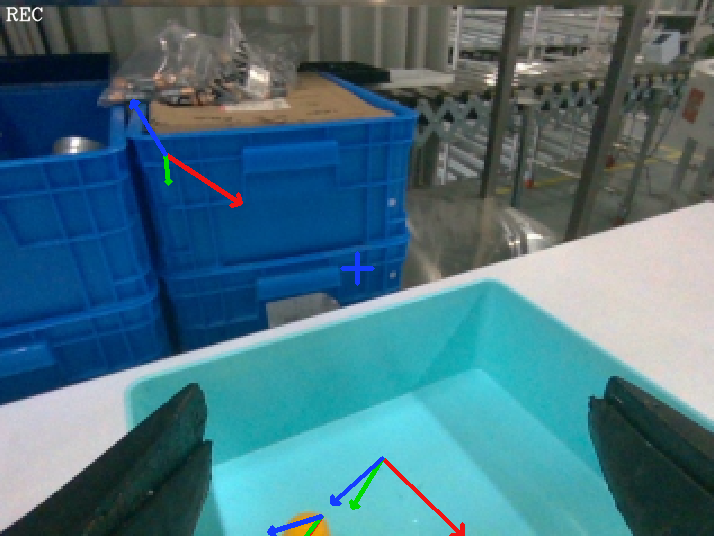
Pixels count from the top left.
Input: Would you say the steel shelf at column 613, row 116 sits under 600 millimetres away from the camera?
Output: nope
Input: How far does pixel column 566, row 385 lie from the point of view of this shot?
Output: about 372 millimetres
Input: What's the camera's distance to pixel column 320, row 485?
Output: about 356 millimetres
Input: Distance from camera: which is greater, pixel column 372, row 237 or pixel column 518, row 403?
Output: pixel column 372, row 237
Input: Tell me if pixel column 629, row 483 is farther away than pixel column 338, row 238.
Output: nope
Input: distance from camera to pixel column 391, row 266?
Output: about 650 millimetres
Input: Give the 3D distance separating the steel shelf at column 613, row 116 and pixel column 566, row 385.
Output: about 989 millimetres
